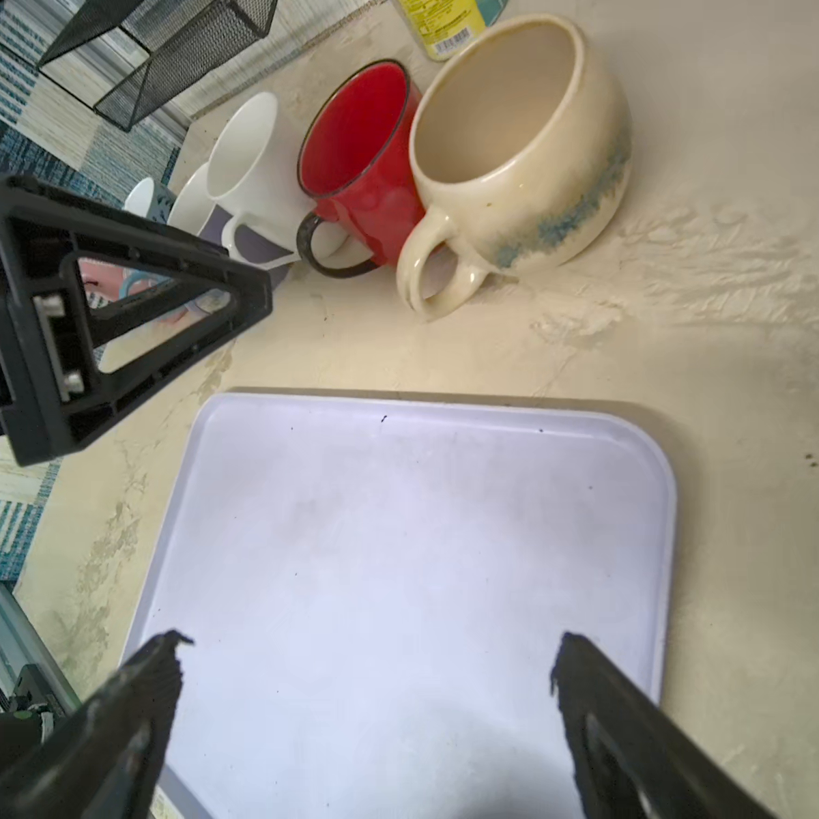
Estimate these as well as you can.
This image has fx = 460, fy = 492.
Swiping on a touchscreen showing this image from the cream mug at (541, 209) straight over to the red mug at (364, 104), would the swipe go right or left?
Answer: left
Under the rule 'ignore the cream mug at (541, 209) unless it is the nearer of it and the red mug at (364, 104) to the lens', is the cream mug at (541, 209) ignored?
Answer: no
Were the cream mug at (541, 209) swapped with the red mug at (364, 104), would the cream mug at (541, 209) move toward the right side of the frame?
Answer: no
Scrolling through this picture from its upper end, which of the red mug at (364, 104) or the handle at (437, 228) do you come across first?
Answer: the red mug
